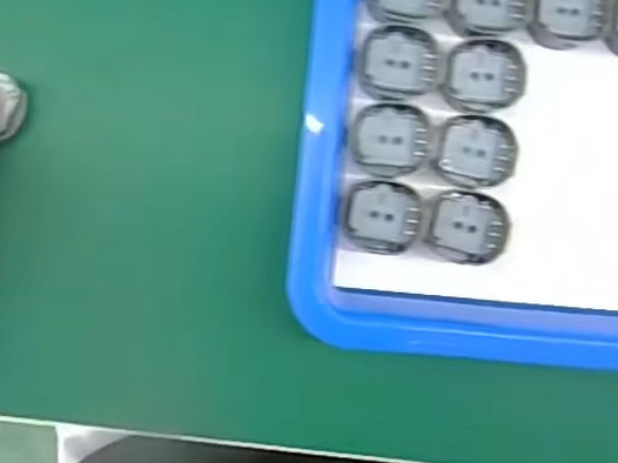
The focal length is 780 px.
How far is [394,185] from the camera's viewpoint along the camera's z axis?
10.24 inches

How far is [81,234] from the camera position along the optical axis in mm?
290

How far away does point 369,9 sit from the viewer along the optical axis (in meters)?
0.26

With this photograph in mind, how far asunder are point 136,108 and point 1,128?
5.5 cm

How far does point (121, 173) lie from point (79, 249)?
0.03 metres

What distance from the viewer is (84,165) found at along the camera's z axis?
0.29 meters

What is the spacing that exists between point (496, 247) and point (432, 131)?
0.05 meters

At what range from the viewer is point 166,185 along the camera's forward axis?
0.995 ft

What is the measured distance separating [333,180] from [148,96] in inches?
3.26

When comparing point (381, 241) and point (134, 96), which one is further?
point (134, 96)

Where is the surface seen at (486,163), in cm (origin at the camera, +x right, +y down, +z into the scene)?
(6.1, -2.3, 26.4)

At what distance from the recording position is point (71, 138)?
0.28 m

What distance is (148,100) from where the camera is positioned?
0.30 meters

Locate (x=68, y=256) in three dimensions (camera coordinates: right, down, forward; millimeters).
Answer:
(-86, 9, 288)

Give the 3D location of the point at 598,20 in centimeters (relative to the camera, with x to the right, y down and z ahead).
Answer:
(10.2, -7.4, 26.2)

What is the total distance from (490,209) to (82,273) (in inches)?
5.84

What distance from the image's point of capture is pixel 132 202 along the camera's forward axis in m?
0.30

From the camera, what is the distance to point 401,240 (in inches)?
10.30

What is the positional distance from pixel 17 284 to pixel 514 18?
7.66 inches

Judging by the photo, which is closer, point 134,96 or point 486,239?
point 486,239

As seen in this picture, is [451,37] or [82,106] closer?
[451,37]
